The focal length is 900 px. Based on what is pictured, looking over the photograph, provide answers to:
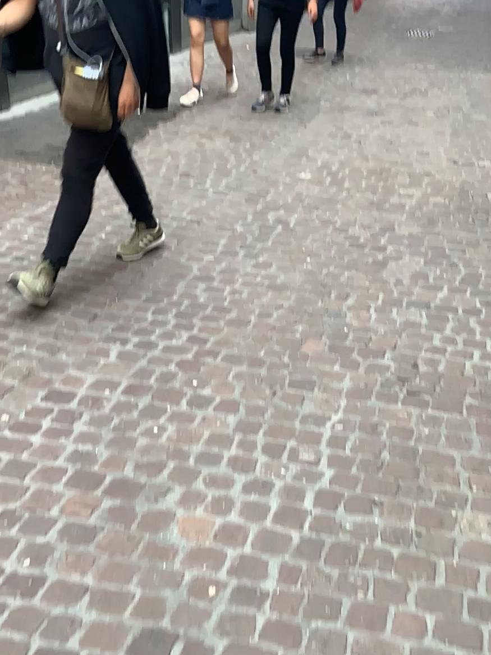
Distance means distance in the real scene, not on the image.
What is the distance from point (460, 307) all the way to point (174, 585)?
202cm

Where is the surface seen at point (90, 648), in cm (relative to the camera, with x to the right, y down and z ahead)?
(-34, 69, 196)

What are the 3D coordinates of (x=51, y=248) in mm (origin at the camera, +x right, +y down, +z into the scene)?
(-769, -314, 3602)

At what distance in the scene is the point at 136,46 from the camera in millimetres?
3396

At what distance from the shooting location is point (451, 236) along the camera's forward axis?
14.8 ft

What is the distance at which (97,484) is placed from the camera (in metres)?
2.53

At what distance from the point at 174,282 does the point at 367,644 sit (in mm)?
2212

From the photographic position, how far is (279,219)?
4.69 metres

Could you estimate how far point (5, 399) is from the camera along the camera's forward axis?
294cm

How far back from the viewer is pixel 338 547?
228 cm

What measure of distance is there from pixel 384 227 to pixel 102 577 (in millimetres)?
2877

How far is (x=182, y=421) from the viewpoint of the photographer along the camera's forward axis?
2.85m

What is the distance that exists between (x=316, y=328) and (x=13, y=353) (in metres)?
1.14

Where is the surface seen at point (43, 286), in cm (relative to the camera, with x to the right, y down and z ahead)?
(-81, -16, 363)

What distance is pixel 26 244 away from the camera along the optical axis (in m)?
4.21

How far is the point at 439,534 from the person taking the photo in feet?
7.62
